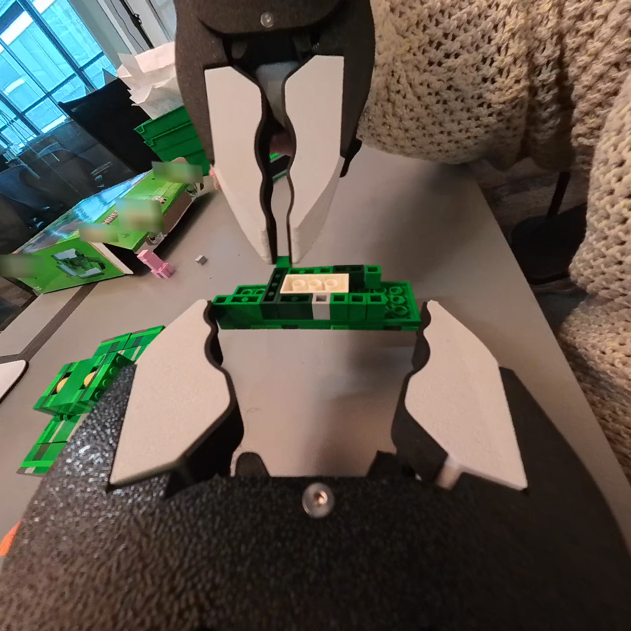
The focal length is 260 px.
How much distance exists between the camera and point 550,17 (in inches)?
6.54

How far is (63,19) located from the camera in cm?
302.9

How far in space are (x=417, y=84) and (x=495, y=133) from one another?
8.3 centimetres

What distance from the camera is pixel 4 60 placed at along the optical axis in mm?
3298

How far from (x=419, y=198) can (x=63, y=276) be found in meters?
0.57

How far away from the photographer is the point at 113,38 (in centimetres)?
299.4

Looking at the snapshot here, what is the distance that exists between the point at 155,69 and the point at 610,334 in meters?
0.68

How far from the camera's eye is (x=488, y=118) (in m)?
0.21

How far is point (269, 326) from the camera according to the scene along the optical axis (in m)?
0.13

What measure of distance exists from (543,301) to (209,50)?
374 millimetres

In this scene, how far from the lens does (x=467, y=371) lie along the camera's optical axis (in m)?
0.08

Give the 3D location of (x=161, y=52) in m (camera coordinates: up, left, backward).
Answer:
(0.435, 0.255, -0.438)

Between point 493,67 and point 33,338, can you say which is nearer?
point 493,67

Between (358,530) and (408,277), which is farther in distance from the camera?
(408,277)

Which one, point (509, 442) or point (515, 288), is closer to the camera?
point (509, 442)

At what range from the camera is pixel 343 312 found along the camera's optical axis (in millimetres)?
118

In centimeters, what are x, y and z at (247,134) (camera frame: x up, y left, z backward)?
(8.7, 3.2, -12.6)

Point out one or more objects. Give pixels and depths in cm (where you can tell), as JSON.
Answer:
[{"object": "white brick", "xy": [315, 283], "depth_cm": 13.0}, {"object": "grey table", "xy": [307, 375], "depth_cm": 18.5}, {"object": "green lego box", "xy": [85, 239]}, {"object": "flat green lego assembly", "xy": [358, 304], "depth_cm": 11.4}]
